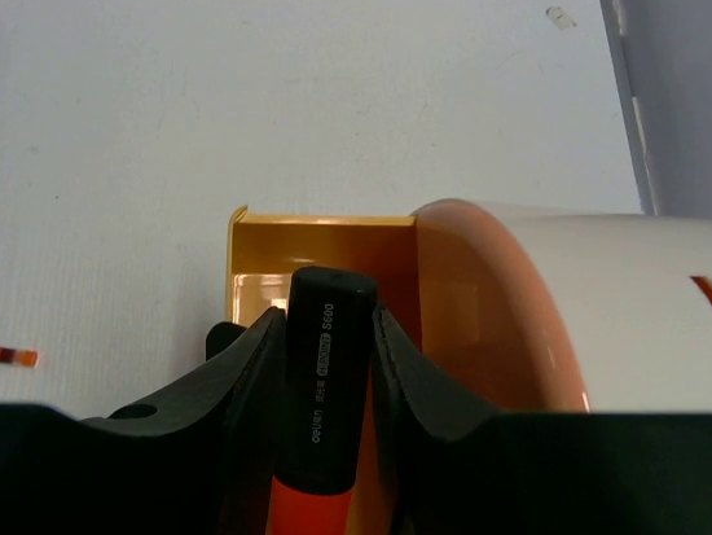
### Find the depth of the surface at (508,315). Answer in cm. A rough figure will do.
About 14 cm.

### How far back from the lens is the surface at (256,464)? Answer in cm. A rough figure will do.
Estimated at 9 cm.

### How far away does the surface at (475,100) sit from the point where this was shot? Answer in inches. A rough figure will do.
Its depth is about 18 in.

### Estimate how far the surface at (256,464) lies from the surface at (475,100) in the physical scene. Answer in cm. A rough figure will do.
Close to 42 cm.

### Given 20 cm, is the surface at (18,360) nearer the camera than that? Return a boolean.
false

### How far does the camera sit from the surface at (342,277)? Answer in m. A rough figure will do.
The surface at (342,277) sits about 0.14 m away.

